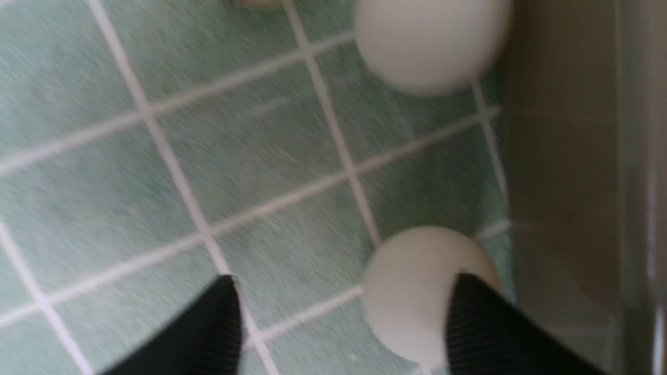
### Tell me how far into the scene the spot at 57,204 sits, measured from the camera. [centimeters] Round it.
about 12 centimeters

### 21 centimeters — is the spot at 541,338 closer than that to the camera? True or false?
true

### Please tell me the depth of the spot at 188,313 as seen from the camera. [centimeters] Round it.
about 9 centimeters

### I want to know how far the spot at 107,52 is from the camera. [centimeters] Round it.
about 12 centimeters

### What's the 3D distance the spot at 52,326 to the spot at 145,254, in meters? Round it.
about 0.03 meters

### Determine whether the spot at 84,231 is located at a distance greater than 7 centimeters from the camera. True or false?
true

